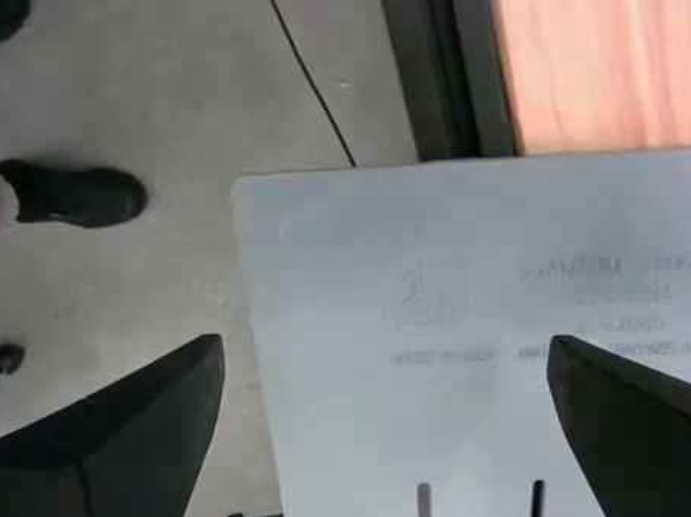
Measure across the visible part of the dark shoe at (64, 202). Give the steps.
Actual size ≈ 9.5 cm
Edge pixels: (63, 221), (68, 170)
Size in pixels = √((68 − 63)² + (221 − 170)²) = 51 px
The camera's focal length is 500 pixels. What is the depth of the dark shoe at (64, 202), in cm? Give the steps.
Distance from the camera = focal length × actual size ÷ size in pixels = 500 × 9.5 ÷ 51 = 93.1 cm
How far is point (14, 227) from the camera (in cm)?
100.6
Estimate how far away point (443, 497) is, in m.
0.130
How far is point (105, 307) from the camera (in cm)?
106.2
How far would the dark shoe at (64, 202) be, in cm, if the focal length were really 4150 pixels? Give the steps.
Distance from the camera = focal length × actual size ÷ size in pixels = 4150 × 9.5 ÷ 51 = 773.0 cm
